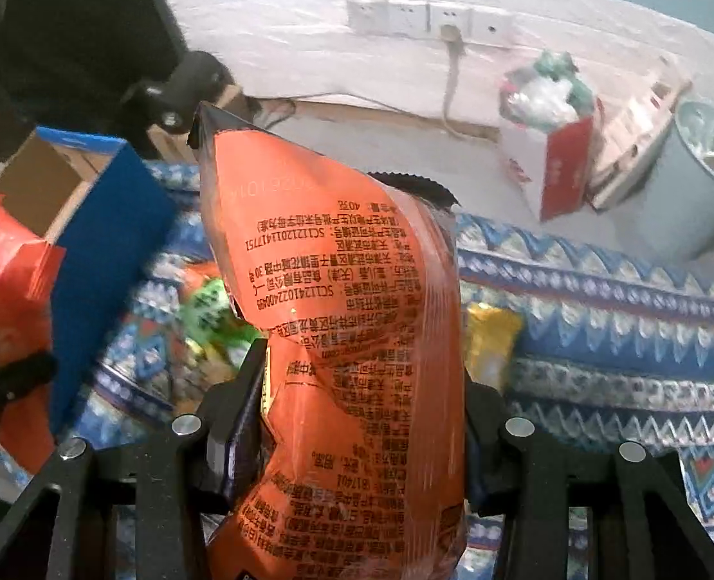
1. How far is the patterned blue tablecloth located at (626, 351) from the spot at (574, 206) in m?
0.548 meters.
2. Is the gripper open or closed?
It is partly open, with its fingers around an orange packet.
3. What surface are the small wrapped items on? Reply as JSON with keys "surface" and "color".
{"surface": "patterned cloth", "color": "blue and white"}
4. distance from camera to the orange chip bag located at (356, 382) in m?
0.076 meters.
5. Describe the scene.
An orange plastic packet covered in dark printed text is held up close to the camera, between black gripper fingers. Behind it are a blue patterned cloth with a few small wrapped items, an open blue box on the left and part of another orange packet. Along the white wall at the back are power sockets, a red and white box stuffed with plastic bags, and a pale bucket.
6. How much distance separates the camera from the point located at (549, 145) in m?
0.550 meters.
7. At what distance from the camera does the spot at (657, 207) appear in m?
0.617 meters.
